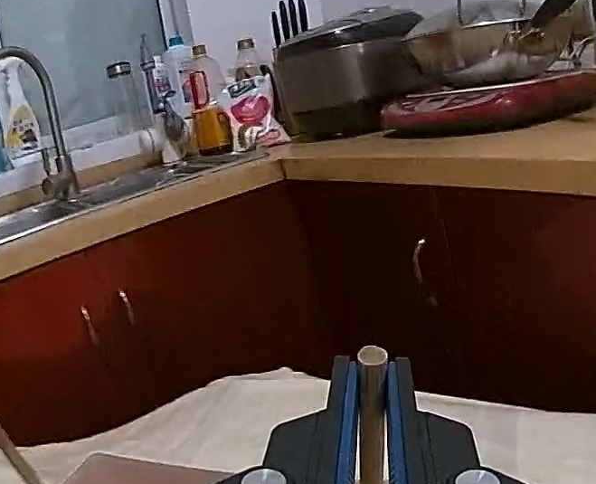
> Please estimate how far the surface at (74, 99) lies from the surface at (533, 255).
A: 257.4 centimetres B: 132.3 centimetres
B
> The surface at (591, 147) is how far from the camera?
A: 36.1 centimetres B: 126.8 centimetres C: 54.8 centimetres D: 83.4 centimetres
C
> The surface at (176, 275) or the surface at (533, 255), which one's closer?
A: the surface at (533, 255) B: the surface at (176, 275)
A
